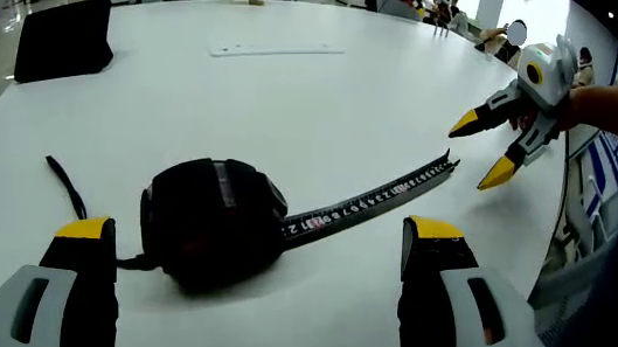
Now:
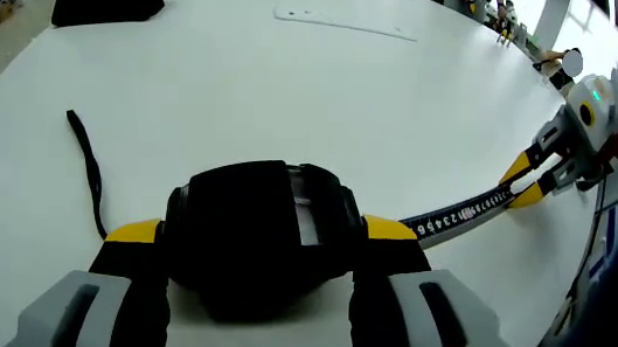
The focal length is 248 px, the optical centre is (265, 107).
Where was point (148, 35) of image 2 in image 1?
[103, 85]
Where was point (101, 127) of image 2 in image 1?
[77, 168]
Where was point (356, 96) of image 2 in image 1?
[286, 112]
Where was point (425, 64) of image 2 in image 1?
[353, 72]
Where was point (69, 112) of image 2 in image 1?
[48, 158]
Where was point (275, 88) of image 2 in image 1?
[214, 117]
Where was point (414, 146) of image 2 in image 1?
[342, 144]
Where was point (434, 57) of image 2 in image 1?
[362, 64]
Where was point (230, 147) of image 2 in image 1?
hidden
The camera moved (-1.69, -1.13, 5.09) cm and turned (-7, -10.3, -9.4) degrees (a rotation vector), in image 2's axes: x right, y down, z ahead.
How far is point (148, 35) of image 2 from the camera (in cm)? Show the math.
In image 1: (103, 85)
Lens distortion: too large to triangulate
Depth ≈ 33.2 cm
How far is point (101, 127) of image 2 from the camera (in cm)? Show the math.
In image 1: (77, 168)
Lens distortion: too large to triangulate
Depth ≈ 19.8 cm
